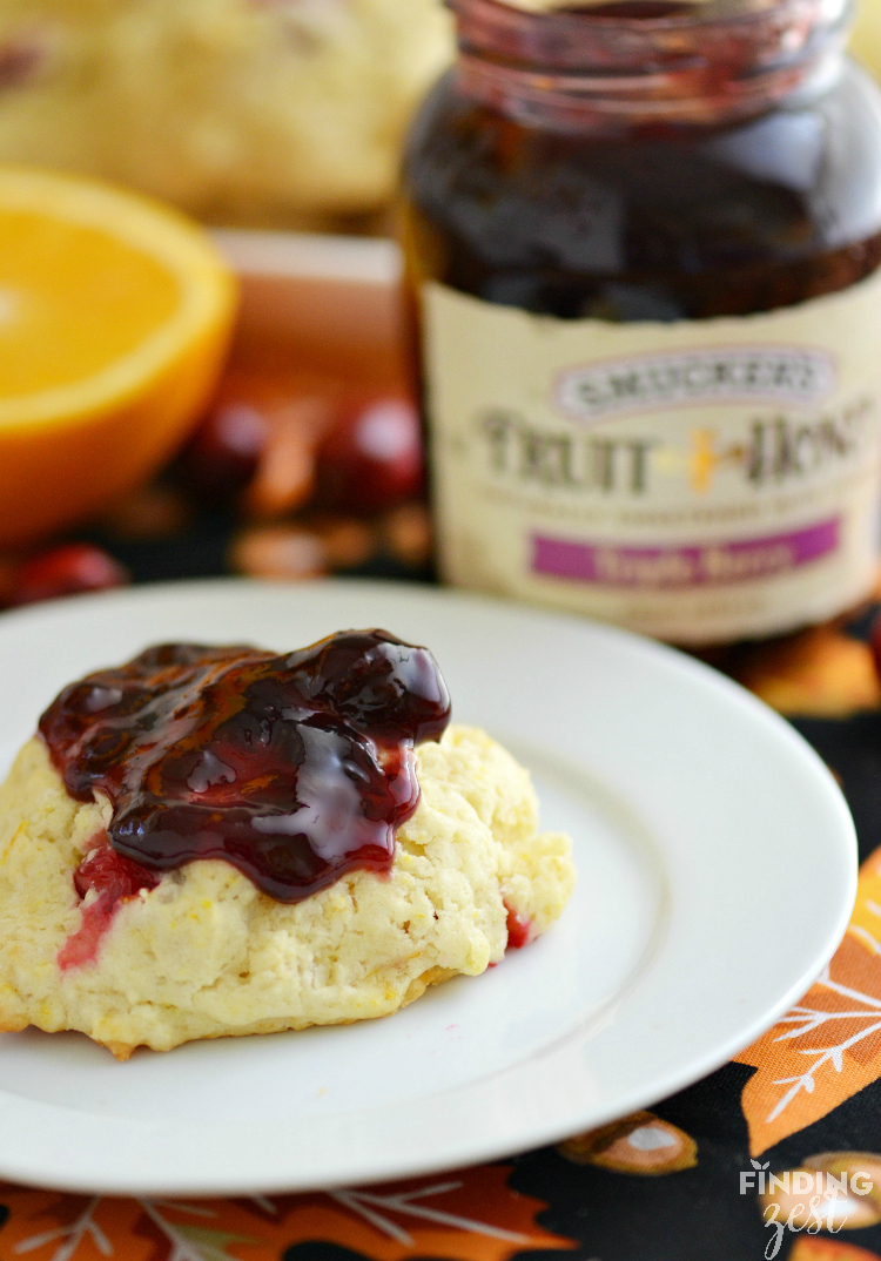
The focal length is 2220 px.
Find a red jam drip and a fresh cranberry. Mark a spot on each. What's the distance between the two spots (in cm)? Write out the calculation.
Red jam drip: at (255, 755), depth: about 24.3 cm
Fresh cranberry: at (371, 456), depth: about 35.9 cm
Difference across the image: about 4.3 cm
Depth difference = 35.9 - 24.3 = 11.6 cm
Total distance = sqrt(difference across the image^2 + depth difference^2) = sqrt(4.3^2 + 11.6^2) = 12.4 cm
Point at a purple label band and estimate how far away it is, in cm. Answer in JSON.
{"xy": [684, 560], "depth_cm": 30.6}
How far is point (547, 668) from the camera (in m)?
0.299
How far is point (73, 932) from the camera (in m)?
0.241
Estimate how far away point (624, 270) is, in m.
0.285
